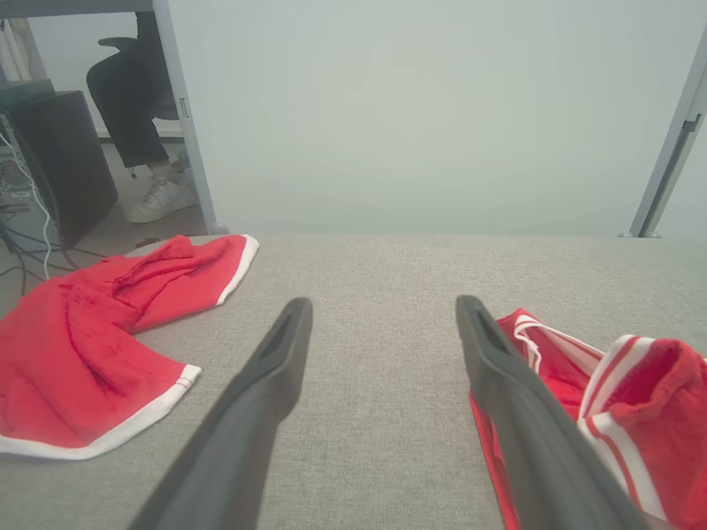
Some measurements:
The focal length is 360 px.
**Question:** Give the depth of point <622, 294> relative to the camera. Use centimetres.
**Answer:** 34.6 cm.

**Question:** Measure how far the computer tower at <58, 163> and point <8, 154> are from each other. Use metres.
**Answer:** 0.164 m

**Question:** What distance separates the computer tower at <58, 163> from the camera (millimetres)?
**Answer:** Depth: 1314 mm.

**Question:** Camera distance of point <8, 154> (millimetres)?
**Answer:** 1154 mm.

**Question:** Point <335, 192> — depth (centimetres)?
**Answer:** 81.2 cm from the camera.

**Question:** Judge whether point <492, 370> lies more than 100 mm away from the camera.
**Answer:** No.

